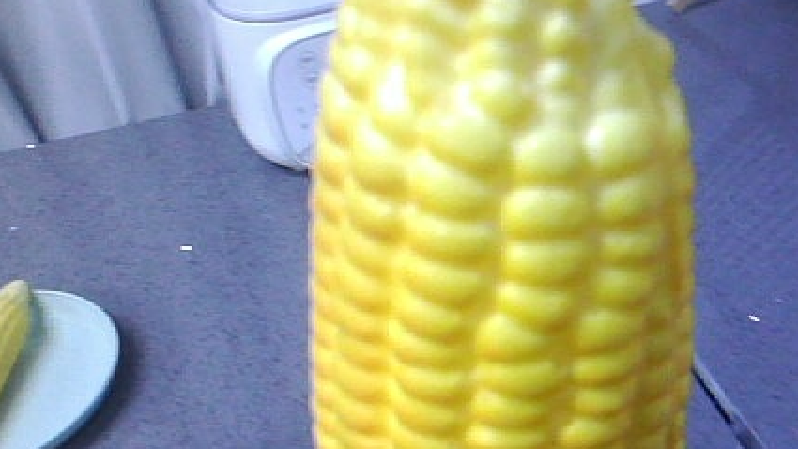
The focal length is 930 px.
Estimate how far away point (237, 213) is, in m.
0.86
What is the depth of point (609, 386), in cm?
8.5
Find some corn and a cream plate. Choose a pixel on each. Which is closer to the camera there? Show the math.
Corn: at (504, 179), depth: about 7.6 cm
Cream plate: at (59, 384), depth: about 69.7 cm
Compare the depths: 7.6 < 69.7
Answer: corn
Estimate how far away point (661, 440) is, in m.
0.10
